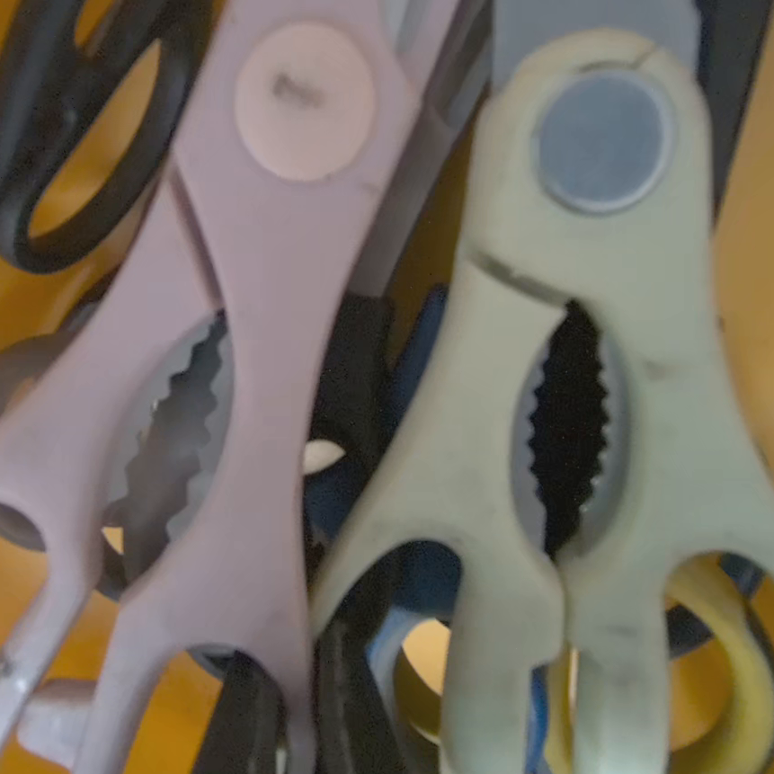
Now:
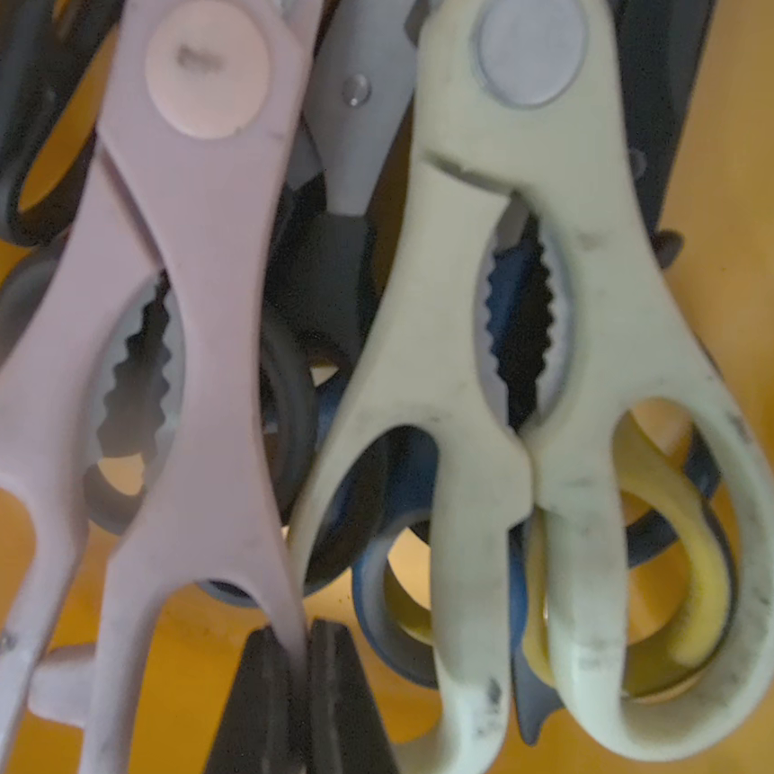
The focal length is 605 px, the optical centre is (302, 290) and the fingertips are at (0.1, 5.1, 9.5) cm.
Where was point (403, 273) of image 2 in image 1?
[436, 380]
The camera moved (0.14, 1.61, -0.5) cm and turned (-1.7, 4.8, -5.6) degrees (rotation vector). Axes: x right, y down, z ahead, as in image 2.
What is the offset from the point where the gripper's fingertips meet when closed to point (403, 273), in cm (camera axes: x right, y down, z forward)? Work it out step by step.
Match in image 1: (436, 380)
Lens distortion: small
Without the rotation = (436, 380) rotated by (1.7, -4.8, 5.6) degrees = (375, 371)
Parallax in y = 371 - 273 = 98 px
Pixels from centre = 371 - 290 = 81 px
Depth = (focal length × move down - pixels from centre × move ahead) / parallax = (605 × 1.61 - 81 × (-0.5)) / 98 = (974.05 - (-40.5)) / 98 = 1014.55 / 98 = 10.4 cm
Right of the camera = (x - centre x) × depth / focal length = (403 - 302) × 10.4 / 605 = 1.7 cm
Down from the camera = (y - centre y) × depth / focal length = (273 - 290) × 10.4 / 605 = -0.3 cm
From the fingertips = (right, down, depth) - fingertips = (1.7, -0.3, 10.4) - (0.1, 5.1, 9.5) = (1.6, -5.4, 0.9) cm
Would the fingertips close on that exact spot? no
